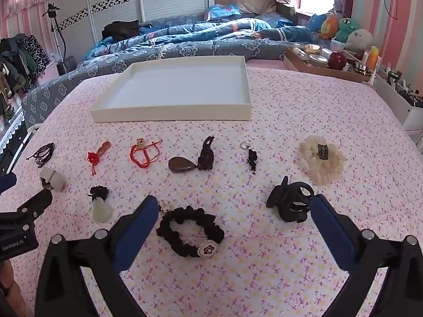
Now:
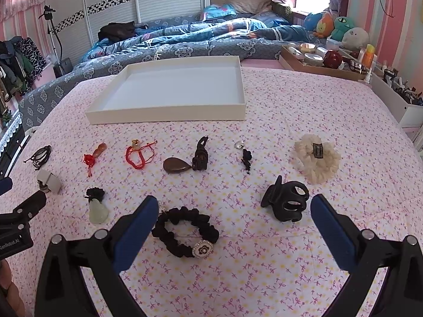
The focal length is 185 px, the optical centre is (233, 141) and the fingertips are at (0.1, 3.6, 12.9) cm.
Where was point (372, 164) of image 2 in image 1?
[376, 165]
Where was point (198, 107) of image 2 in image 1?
[204, 106]
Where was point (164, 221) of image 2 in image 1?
[168, 220]
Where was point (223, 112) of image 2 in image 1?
[229, 112]
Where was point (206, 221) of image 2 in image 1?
[211, 220]
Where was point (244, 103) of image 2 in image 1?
[250, 104]
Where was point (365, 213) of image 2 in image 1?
[368, 214]
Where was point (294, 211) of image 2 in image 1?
[300, 212]
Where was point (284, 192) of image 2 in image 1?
[290, 193]
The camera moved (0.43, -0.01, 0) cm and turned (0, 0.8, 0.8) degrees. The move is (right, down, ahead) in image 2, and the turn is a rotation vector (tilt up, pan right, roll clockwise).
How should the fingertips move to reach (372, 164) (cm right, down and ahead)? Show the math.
In image 1: (376, 165)
Lens distortion: too large to triangulate
Depth by eye ~ 24.7 cm
Right of the camera ~ 23.7 cm
Down from the camera ~ 3.8 cm
From the fingertips = (right, down, depth) - fingertips = (23.7, 3.8, 24.7) - (0.1, 3.6, 12.9) = (23.6, 0.2, 11.8) cm
If I closed now, would that point be between the fingertips? no
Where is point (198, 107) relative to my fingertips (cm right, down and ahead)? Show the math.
In image 1: (204, 106)
Lens distortion: small
With the camera's turn undone = (204, 106) rotated by (0, -0.8, -0.8) degrees = (201, 106)
Disparity in x = 201 - 198 = 3 px, too small to triangulate
Depth by eye ~ 29.4 cm
Right of the camera ~ -5.7 cm
Down from the camera ~ -5.6 cm
From the fingertips = (right, down, depth) - fingertips = (-5.7, -5.6, 29.4) - (0.1, 3.6, 12.9) = (-5.8, -9.2, 16.5) cm
If I closed now, would that point be between the fingertips? no
